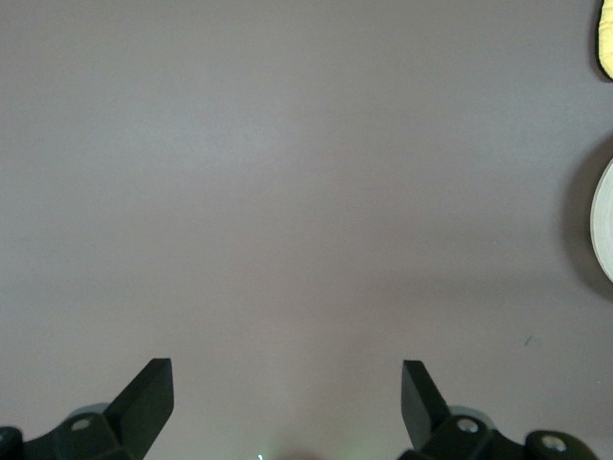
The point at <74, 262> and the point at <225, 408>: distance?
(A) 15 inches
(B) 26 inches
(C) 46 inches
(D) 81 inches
A
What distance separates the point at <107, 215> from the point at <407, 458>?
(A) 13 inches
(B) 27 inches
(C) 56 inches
B
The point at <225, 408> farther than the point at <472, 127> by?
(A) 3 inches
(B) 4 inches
B
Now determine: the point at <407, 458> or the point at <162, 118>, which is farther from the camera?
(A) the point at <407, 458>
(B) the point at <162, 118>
B
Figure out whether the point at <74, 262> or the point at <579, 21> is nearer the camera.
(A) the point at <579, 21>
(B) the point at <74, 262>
A
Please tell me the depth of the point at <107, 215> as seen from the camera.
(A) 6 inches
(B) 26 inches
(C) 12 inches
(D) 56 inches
B
